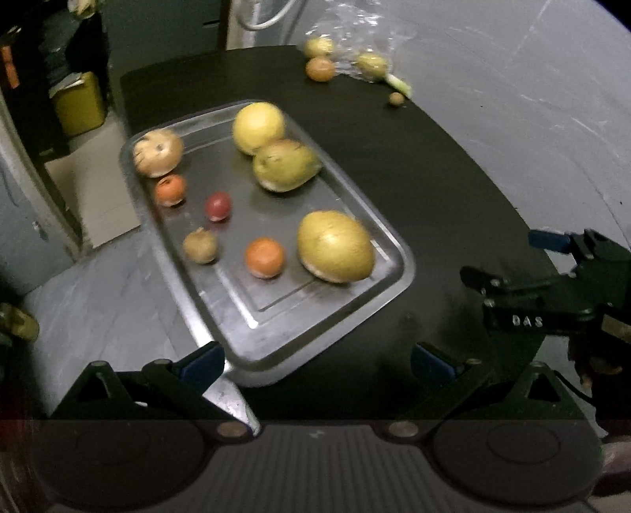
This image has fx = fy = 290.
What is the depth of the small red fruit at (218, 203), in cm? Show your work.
Actual span: about 2.8 cm
Edges: (218, 191), (218, 222)
Span in pixels = 222 - 191 = 31 px
Depth = focal length * actual span / span in pixels = 290 * 2.8 / 31 = 26.2 cm
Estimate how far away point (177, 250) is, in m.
0.233
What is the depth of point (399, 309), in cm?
26.4
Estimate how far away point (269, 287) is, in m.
0.243
